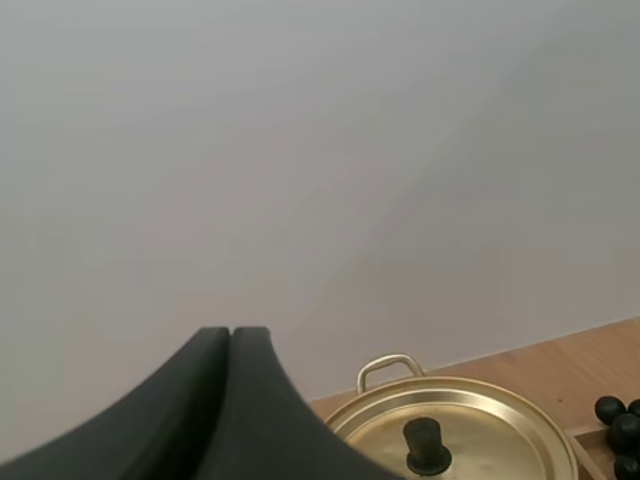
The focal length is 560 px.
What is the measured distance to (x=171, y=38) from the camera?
44.4 centimetres

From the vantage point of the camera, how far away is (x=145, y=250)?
19.75 inches

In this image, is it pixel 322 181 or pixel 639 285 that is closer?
pixel 322 181

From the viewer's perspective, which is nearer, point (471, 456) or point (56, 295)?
point (471, 456)

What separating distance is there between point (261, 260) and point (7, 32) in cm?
28.2

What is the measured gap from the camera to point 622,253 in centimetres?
55.5

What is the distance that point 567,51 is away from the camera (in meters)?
0.485

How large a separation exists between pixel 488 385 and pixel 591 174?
0.792 ft

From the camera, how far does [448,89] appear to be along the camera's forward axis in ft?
1.590

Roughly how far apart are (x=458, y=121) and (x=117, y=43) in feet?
0.969

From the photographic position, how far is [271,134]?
480 millimetres

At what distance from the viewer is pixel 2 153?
458 millimetres

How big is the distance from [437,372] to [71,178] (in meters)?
0.392

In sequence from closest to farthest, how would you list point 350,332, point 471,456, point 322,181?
point 471,456 → point 322,181 → point 350,332

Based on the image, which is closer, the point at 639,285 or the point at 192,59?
the point at 192,59

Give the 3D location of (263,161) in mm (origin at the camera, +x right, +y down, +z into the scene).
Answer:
(-49, -69, 487)

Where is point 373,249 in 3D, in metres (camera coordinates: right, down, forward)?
(0.049, 0.008, 0.526)

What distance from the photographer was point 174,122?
0.467 m

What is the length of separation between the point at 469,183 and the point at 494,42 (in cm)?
12.4

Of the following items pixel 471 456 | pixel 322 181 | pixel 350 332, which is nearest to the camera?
pixel 471 456

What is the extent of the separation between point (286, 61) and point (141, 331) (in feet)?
0.930

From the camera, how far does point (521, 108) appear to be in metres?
0.497

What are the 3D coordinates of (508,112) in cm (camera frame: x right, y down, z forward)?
(16.6, -11.3, 49.7)
